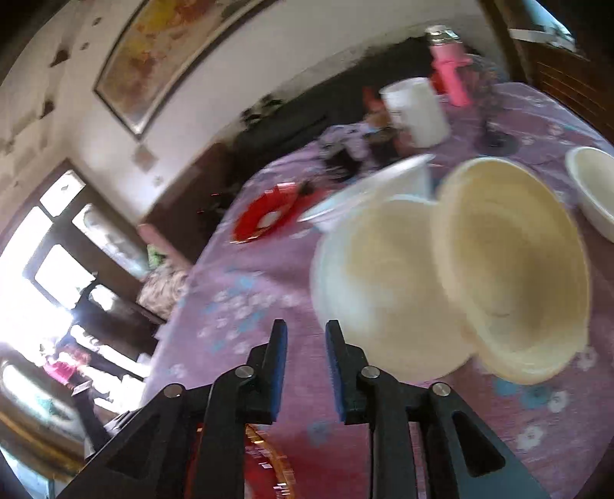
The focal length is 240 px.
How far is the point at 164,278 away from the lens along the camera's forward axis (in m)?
2.035

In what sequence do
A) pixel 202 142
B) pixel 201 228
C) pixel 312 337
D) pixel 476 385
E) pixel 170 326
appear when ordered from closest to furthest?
pixel 476 385, pixel 312 337, pixel 170 326, pixel 201 228, pixel 202 142

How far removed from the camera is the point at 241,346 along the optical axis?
280mm

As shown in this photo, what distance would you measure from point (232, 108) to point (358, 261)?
188.1cm

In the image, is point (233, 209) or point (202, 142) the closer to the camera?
point (233, 209)

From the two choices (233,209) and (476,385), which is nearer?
(476,385)

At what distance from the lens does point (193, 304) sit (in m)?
0.417

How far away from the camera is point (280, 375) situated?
3.22 inches

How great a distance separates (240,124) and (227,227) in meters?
1.469

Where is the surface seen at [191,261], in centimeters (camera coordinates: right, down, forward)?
(-71.1, -2.1, 138.4)

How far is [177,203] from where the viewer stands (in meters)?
1.306

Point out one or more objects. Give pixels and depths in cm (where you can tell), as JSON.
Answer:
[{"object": "desk", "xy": [237, 306], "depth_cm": 33.8}, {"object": "cream bowl", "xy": [510, 268]}, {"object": "whitish bowl", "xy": [383, 283]}]

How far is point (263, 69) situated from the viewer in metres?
1.203

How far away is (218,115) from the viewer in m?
1.531

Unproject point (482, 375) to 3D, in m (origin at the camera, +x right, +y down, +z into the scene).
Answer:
(0.127, 0.078, 0.117)

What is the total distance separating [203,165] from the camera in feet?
4.989

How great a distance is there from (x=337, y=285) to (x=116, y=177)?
131.24 inches

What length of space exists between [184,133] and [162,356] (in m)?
2.041
